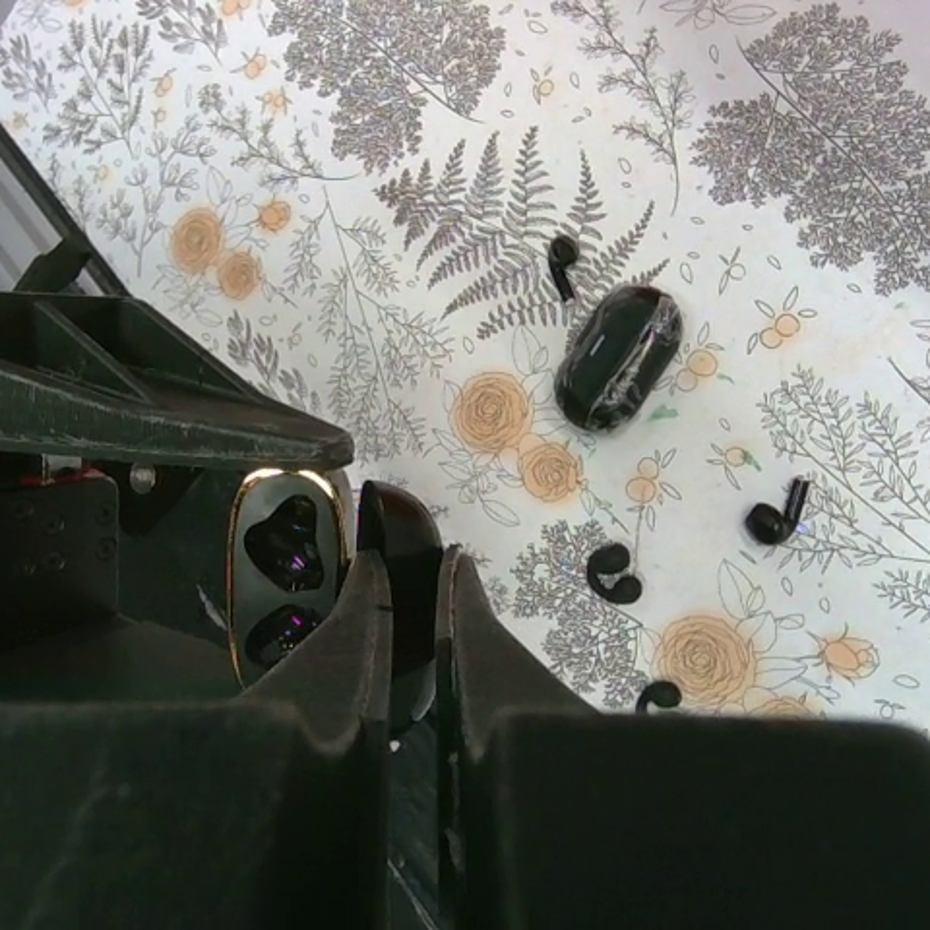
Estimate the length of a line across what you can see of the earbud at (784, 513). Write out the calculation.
Actual span ~ 2.6 cm
Endpoints: (752, 535), (805, 500)
Apparent span = sqrt((805 - 752)**2 + (535 - 500)**2) = 64 px
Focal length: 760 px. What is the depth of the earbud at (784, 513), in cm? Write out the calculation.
Depth = focal length * actual span / apparent span = 760 * 2.6 / 64 = 30.9 cm
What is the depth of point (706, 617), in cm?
32.5
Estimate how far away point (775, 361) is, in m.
0.319
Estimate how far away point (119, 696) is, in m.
0.162
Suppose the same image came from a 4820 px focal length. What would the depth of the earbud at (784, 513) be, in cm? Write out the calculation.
Depth = focal length * actual span / apparent span = 4820 * 2.6 / 64 = 195.8 cm
